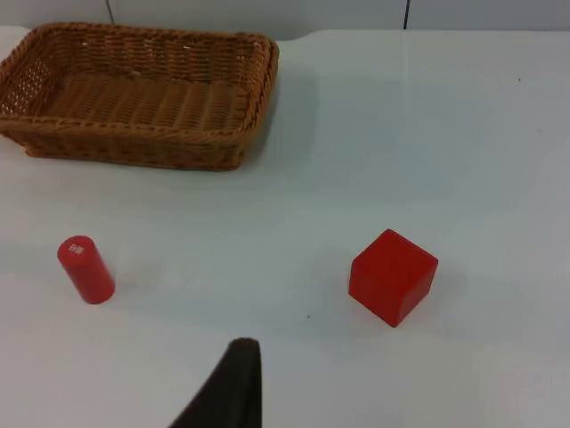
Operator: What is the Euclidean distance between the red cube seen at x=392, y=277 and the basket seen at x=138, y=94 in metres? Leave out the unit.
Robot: 0.410
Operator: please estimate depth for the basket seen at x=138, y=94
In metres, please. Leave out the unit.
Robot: 0.662
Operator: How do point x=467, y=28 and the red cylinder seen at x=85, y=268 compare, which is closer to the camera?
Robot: red cylinder seen at x=85, y=268
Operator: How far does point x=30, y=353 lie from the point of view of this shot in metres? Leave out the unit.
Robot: 0.443
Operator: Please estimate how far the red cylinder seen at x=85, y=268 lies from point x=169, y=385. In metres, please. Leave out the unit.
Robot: 0.113
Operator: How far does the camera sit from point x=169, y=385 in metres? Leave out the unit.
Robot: 0.421
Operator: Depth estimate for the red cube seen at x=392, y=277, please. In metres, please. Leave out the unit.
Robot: 0.416
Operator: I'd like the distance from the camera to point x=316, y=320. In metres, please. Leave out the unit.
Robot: 0.451
